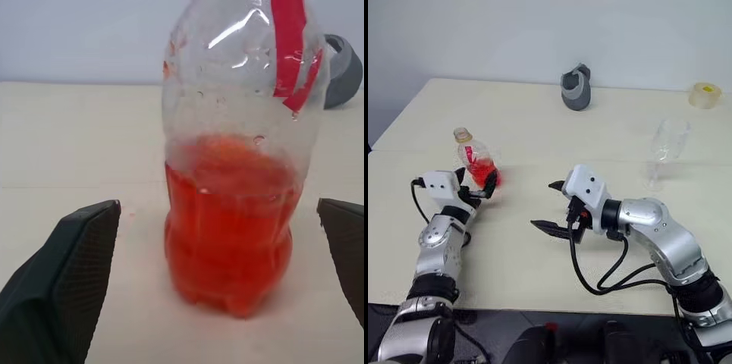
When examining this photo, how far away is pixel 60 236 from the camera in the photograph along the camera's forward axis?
71 millimetres

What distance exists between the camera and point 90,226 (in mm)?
76

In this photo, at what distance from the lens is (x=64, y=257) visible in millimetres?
64

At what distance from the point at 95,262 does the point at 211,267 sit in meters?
0.069

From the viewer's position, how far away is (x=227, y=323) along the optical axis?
0.141 metres

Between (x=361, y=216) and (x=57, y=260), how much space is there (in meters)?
0.074

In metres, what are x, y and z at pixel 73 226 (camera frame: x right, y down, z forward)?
(-0.027, 0.011, 0.074)

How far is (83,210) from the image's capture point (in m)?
0.089

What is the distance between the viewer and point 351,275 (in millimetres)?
79

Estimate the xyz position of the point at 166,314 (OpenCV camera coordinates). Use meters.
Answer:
(-0.007, 0.064, 0.145)

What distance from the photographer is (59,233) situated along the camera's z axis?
0.237 ft

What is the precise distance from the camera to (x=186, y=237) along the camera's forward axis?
13.5 centimetres

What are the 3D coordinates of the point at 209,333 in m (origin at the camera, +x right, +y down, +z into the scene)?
(0.013, 0.070, 0.137)

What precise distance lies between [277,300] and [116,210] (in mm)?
101

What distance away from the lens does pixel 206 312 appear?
0.480ft

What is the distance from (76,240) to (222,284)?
3.37 inches
